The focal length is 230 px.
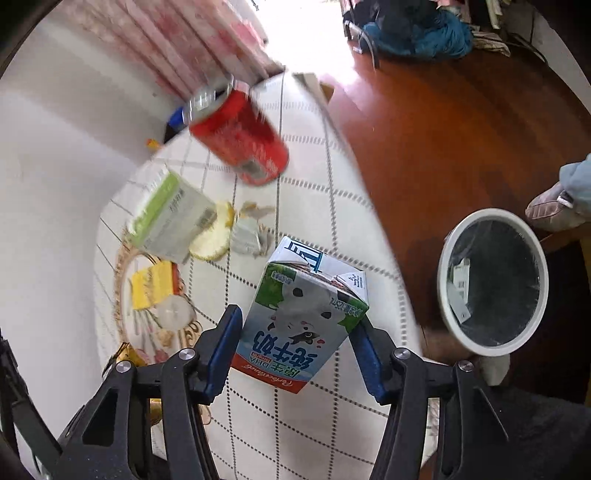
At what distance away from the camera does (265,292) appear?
9.8 cm

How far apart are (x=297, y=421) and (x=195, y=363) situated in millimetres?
162

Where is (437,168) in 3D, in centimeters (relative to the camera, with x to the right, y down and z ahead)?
(45.9, -26.4, 58.4)

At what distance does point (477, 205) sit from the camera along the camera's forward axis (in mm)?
514

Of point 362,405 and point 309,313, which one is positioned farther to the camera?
point 362,405

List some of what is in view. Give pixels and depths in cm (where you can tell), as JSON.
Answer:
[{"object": "yellow box", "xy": [151, 284], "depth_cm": 26.7}, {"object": "white-rimmed bin", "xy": [493, 281]}, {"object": "green box", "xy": [172, 218], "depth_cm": 21.4}, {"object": "milk carton", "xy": [301, 314], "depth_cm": 10.0}, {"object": "red can", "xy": [240, 140], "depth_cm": 17.6}, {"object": "clear lid", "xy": [174, 312]}]

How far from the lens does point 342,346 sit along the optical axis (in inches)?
7.00

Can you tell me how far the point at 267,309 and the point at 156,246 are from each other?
182 millimetres

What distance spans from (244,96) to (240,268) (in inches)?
6.49

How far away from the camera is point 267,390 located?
191 mm

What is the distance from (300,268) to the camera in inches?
3.77

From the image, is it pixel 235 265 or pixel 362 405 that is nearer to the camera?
pixel 362 405

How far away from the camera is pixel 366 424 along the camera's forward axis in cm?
15.1

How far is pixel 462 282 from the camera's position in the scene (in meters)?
0.45

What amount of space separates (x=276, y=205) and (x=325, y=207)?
5.2cm

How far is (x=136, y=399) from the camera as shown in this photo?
0.171 feet

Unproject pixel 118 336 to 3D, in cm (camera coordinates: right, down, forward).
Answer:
(-31.8, 15.5, 30.4)

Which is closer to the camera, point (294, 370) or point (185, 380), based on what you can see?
point (185, 380)
